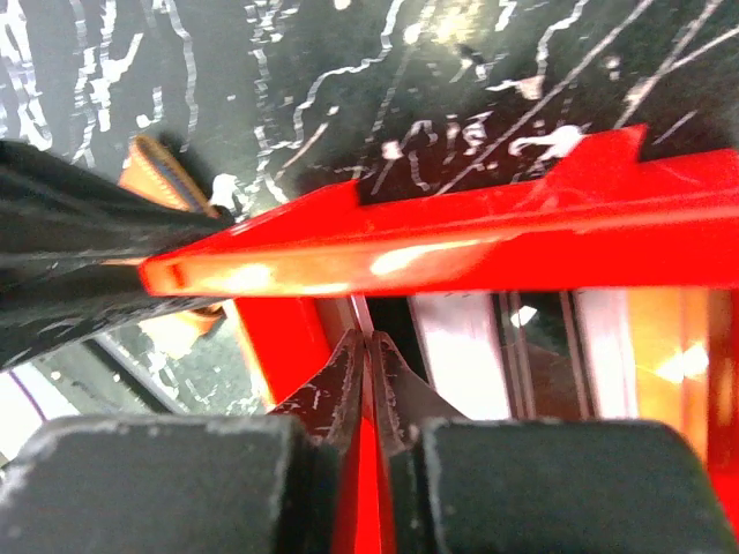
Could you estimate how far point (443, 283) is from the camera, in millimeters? 69 millimeters
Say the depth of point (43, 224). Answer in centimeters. 10.3 centimeters
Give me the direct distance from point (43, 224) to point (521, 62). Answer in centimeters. 12.8 centimeters
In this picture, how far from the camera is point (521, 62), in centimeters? 12.4 centimeters
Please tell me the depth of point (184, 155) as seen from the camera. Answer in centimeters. 21.1 centimeters
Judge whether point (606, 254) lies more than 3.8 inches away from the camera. No
